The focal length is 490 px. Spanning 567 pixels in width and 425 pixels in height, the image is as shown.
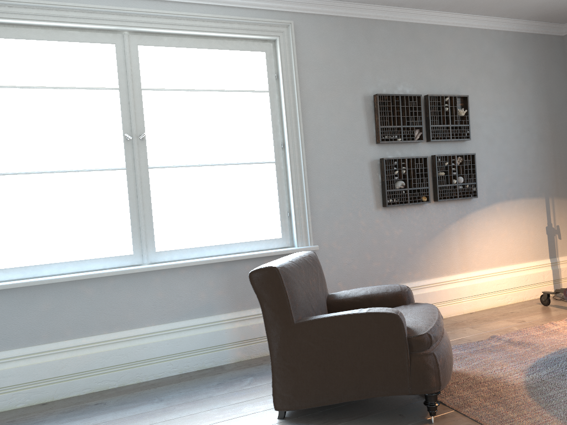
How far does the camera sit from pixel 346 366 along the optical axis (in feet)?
7.76

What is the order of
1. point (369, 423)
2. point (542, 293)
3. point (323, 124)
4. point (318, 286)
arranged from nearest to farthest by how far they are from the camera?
point (369, 423) → point (318, 286) → point (323, 124) → point (542, 293)

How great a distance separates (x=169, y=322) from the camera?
11.3ft

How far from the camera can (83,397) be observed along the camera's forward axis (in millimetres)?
3112

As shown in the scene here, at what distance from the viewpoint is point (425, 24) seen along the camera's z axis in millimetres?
4454

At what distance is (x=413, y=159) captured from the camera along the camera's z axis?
168 inches

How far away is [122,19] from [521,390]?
3375mm

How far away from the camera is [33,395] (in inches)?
120

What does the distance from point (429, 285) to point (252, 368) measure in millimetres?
1811

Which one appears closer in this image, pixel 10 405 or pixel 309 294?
pixel 309 294

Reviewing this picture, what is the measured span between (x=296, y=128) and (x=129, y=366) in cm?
212

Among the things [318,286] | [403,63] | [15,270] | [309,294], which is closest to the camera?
[309,294]

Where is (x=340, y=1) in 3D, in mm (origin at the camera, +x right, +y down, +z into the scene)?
(463, -1693, 4007)

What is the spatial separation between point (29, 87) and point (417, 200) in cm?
309

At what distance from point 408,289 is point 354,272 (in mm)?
1094

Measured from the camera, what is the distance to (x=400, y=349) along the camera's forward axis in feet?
7.51

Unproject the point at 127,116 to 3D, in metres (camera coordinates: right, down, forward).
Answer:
(-1.09, -0.65, 3.43)

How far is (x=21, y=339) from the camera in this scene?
3.08m

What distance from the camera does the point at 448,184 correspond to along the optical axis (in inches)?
173

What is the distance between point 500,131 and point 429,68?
99cm

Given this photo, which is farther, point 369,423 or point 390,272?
point 390,272

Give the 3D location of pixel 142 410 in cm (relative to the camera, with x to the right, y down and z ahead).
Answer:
(-81, 115, 281)

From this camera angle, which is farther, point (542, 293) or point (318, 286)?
point (542, 293)
